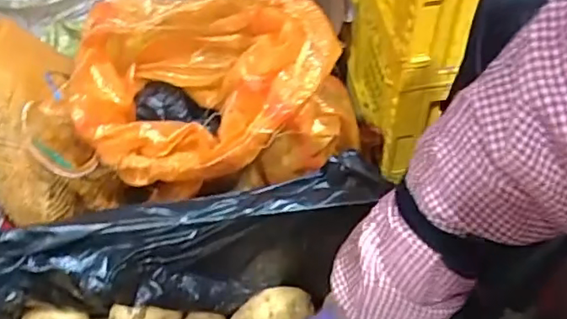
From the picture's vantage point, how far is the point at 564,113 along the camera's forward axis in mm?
276

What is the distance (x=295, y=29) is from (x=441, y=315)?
271 millimetres

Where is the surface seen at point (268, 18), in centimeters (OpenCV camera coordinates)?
(-1.5, -13.1, 53.9)

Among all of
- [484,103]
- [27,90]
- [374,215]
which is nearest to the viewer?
[484,103]

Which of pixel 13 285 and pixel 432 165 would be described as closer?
pixel 432 165

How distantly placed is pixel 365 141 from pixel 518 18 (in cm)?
35.2

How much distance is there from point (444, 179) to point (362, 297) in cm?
12.3

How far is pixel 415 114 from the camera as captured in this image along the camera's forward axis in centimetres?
73.9

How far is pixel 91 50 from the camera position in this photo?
0.607m

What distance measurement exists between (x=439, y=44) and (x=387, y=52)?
9.0 cm

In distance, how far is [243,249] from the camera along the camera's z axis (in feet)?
1.861

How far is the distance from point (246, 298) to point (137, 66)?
29.1 cm

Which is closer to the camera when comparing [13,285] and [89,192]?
[13,285]

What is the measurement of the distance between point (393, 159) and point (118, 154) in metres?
0.391

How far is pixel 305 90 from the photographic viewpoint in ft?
1.689

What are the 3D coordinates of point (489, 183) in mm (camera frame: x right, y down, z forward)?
(115, 14, 334)

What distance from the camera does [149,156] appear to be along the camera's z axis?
57.8 cm

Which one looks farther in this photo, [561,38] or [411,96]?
[411,96]

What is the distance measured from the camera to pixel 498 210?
34.3 cm

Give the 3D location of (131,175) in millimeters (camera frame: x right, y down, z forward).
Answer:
(-158, 17, 591)

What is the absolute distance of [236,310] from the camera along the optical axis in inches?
25.12

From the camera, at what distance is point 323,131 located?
579 mm

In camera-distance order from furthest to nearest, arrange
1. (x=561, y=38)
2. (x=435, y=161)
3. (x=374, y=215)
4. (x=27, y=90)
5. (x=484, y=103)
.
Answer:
(x=27, y=90), (x=374, y=215), (x=435, y=161), (x=484, y=103), (x=561, y=38)
